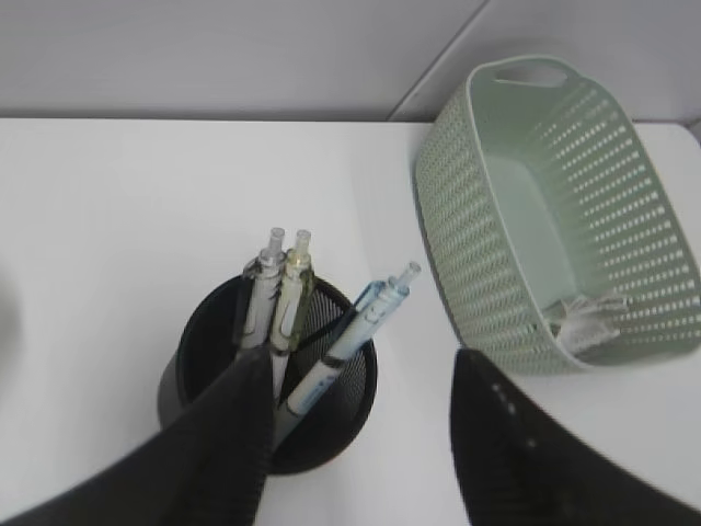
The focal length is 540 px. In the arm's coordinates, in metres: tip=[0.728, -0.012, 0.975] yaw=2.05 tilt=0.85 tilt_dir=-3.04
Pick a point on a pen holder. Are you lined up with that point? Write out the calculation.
Pen holder: at (334, 421)
Spot straight below the gripper: (214, 443)
Offset right in the image ≈ 0.039 m
Offset up in the image ≈ 0.007 m
Image right, in the arm's axes = (cos(yaw), sin(yaw)) = (cos(2.05), sin(2.05)) = (-0.461, 0.887)
Image up, in the arm's axes = (-sin(yaw), cos(yaw)) = (-0.887, -0.461)
Move = offset right * image right + offset up * image up = 0.039 * (-0.461, 0.887) + 0.007 * (-0.887, -0.461) = (-0.024, 0.031) m
Goal = tip + move = (0.728, -0.012) + (-0.024, 0.031) = (0.704, 0.019) m
Length of the move = sqrt((-0.024)^2 + 0.031^2) = 0.039 m
Lined up (within 0.02 m)? 0.039 >= 0.02, so no
